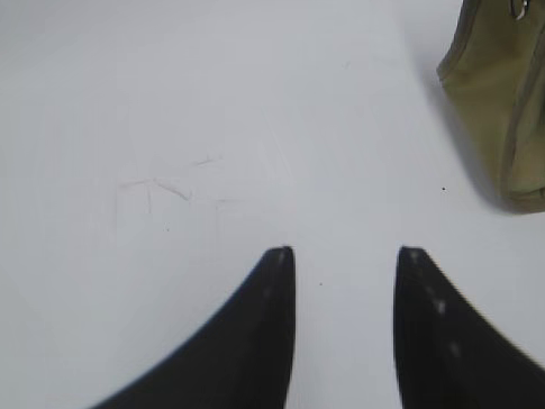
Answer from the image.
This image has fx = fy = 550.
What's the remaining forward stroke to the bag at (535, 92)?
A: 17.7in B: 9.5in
B: 9.5in
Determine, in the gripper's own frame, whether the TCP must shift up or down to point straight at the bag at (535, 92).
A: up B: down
B: down
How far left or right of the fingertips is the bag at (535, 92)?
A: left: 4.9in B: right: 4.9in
B: right: 4.9in
